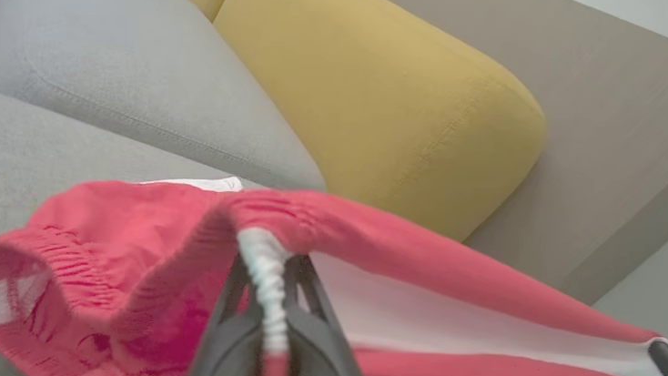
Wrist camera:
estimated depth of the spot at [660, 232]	37 inches
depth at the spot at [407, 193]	33 inches
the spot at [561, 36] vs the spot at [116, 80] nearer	The spot at [116, 80]
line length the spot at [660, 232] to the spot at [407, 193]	21 inches
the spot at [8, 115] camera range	12 inches
